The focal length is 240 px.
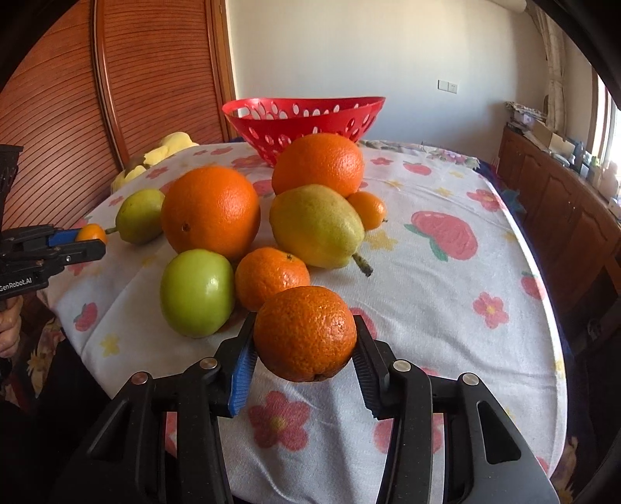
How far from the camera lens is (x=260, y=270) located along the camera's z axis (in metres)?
0.13

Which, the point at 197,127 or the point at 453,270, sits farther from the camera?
the point at 197,127

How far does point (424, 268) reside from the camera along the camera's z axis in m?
0.18

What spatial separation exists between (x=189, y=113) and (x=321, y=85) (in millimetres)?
1312

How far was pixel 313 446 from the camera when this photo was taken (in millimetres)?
92

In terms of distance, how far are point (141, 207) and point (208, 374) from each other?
20.6cm

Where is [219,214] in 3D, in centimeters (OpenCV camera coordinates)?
(-5.5, -2.7, 14.6)

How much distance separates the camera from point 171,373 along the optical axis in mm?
125

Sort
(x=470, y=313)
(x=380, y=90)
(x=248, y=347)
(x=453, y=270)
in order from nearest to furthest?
(x=248, y=347)
(x=470, y=313)
(x=453, y=270)
(x=380, y=90)

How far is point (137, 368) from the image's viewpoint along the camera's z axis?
0.12m

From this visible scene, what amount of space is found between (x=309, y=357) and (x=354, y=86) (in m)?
2.18

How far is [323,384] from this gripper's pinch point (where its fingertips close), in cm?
3.7

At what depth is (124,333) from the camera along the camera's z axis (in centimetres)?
14.3

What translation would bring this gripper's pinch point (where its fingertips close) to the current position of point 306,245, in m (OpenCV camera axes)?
(0.000, -0.044, 0.027)

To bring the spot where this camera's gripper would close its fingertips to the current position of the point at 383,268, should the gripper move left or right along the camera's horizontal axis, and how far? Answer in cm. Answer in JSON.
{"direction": "right", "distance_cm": 6.2}

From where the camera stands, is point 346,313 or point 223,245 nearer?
point 346,313

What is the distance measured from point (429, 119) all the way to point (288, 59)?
1.34 meters

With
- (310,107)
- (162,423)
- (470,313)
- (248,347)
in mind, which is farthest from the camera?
(310,107)

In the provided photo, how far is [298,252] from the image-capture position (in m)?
0.16

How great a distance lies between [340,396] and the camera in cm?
11.3

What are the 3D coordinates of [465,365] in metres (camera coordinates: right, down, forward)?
(0.102, 0.069, 0.115)

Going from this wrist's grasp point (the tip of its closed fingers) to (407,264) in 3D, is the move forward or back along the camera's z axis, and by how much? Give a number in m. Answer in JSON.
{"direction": "forward", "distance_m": 0.054}

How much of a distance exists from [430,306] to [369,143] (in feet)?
4.17

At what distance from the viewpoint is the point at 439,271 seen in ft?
0.57

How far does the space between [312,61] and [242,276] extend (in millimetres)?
2215

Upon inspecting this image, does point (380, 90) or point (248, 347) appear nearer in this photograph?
point (248, 347)

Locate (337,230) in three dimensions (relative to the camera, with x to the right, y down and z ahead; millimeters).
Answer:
(21, -17, 152)
